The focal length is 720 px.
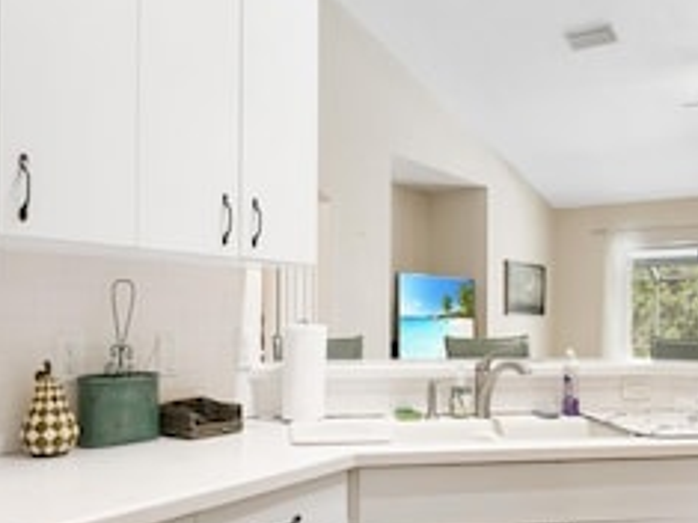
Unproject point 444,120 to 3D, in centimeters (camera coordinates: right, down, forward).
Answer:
(78, -109, 575)

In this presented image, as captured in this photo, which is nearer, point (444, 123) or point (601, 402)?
point (601, 402)

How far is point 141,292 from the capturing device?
202cm

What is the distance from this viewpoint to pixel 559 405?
241 centimetres

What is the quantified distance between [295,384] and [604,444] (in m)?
0.92

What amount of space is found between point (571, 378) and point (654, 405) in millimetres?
328

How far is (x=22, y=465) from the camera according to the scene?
1592mm

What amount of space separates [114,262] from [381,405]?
96cm

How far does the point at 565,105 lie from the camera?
5.35 m

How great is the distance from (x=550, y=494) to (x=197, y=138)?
1.23 meters

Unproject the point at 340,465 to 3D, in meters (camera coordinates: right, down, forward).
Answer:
(-0.01, 0.47, 1.61)

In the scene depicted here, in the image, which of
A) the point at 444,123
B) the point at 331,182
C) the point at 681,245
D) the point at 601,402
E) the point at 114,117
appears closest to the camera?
the point at 114,117

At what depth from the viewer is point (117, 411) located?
1.82 metres

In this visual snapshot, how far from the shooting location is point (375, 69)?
5079 mm

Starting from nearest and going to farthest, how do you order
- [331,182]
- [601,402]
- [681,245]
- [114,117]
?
[114,117], [601,402], [331,182], [681,245]

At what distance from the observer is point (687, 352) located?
114 inches

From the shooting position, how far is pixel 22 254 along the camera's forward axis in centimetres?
176

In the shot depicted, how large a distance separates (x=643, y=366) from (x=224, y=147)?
1628 mm

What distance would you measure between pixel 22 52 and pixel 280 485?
1.00 meters

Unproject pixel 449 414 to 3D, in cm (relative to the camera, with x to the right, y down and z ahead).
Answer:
(34, 52, 231)

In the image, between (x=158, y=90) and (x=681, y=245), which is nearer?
(x=158, y=90)

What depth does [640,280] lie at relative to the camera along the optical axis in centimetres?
716

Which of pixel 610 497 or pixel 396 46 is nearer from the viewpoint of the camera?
pixel 610 497
